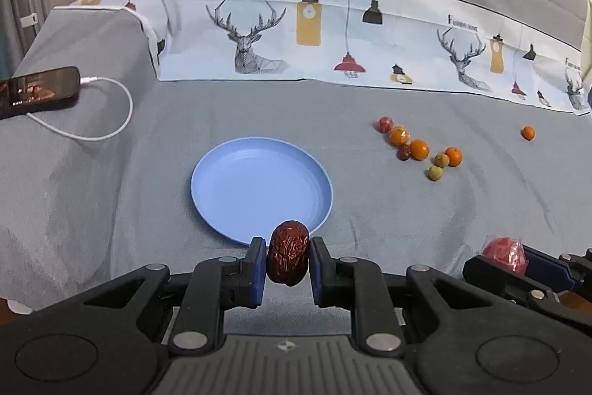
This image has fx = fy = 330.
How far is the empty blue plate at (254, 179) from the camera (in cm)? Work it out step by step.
True size ≈ 19.8 cm
Edge pixels: (192, 201), (327, 176)
Size in pixels = √((327 - 192)² + (201 - 176)²) = 137 px
Depth = focal length × true size / size in pixels = 330 × 19.8 / 137 = 47.7 cm
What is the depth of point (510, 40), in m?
0.819
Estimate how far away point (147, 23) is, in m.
0.547
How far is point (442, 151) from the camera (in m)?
0.604
